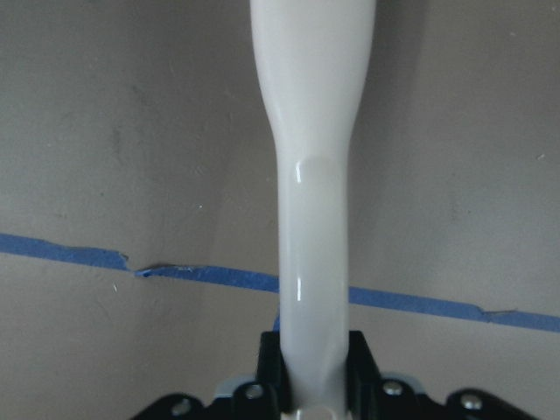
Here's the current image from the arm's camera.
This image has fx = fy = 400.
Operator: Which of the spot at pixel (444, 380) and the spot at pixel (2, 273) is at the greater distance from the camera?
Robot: spot at pixel (444, 380)
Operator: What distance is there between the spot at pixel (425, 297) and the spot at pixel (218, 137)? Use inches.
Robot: 5.4
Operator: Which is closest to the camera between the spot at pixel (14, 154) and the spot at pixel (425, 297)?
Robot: spot at pixel (14, 154)
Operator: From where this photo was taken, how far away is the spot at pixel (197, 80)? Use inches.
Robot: 6.8
